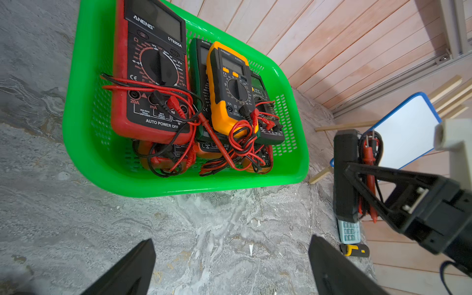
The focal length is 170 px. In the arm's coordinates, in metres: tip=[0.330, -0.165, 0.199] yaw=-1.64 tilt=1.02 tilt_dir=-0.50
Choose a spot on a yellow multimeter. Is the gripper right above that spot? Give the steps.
Yellow multimeter: pixel (228, 71)
Where the gripper would land: (159, 236)
Error right in the image ≈ 0.033 m
Error up in the image ≈ 0.201 m
Image right, in the arm's axes = (cos(yaw), sin(yaw)) = (cos(-1.64), sin(-1.64)) = (-0.069, -0.998)
Image up, in the arm's axes = (-sin(yaw), cos(yaw)) = (0.998, -0.069)
Move = error right × image right + error up × image up = 0.033 × (-0.069, -0.998) + 0.201 × (0.998, -0.069) = (0.198, -0.047) m
Target = tip + move = (0.330, -0.165) + (0.198, -0.047) = (0.528, -0.212) m
Length of the move = √(0.198² + (-0.047)²) = 0.204 m
Lined up (within 0.02 m)? 0.204 ≥ 0.02, so no
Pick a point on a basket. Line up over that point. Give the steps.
Basket: pixel (107, 163)
Where the gripper would land: (159, 236)
Error right in the image ≈ -0.076 m
Error up in the image ≈ 0.063 m
Image right, in the arm's axes = (cos(yaw), sin(yaw)) = (cos(-1.64), sin(-1.64)) = (-0.069, -0.998)
Image up, in the arm's axes = (-sin(yaw), cos(yaw)) = (0.998, -0.069)
Move = error right × image right + error up × image up = -0.076 × (-0.069, -0.998) + 0.063 × (0.998, -0.069) = (0.068, 0.072) m
Target = tip + move = (0.330, -0.165) + (0.068, 0.072) = (0.398, -0.093) m
Length of the move = √(0.068² + 0.072²) = 0.099 m
Lined up before moving (within 0.02 m)? 0.099 ≥ 0.02, so no
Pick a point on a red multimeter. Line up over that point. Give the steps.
Red multimeter: pixel (150, 58)
Where the gripper would land: (159, 236)
Error right in the image ≈ -0.063 m
Error up in the image ≈ 0.174 m
Image right, in the arm's axes = (cos(yaw), sin(yaw)) = (cos(-1.64), sin(-1.64)) = (-0.069, -0.998)
Image up, in the arm's axes = (-sin(yaw), cos(yaw)) = (0.998, -0.069)
Move = error right × image right + error up × image up = -0.063 × (-0.069, -0.998) + 0.174 × (0.998, -0.069) = (0.178, 0.051) m
Target = tip + move = (0.330, -0.165) + (0.178, 0.051) = (0.508, -0.114) m
Length of the move = √(0.178² + 0.051²) = 0.185 m
Lined up before moving (within 0.02 m)? 0.185 ≥ 0.02, so no
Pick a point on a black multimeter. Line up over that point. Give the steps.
Black multimeter: pixel (272, 136)
Where the gripper would land: (159, 236)
Error right in the image ≈ 0.147 m
Error up in the image ≈ 0.150 m
Image right, in the arm's axes = (cos(yaw), sin(yaw)) = (cos(-1.64), sin(-1.64)) = (-0.069, -0.998)
Image up, in the arm's axes = (-sin(yaw), cos(yaw)) = (0.998, -0.069)
Move = error right × image right + error up × image up = 0.147 × (-0.069, -0.998) + 0.150 × (0.998, -0.069) = (0.140, -0.157) m
Target = tip + move = (0.330, -0.165) + (0.140, -0.157) = (0.470, -0.322) m
Length of the move = √(0.140² + (-0.157)²) = 0.210 m
Lined up before moving (within 0.02 m)? 0.210 ≥ 0.02, so no
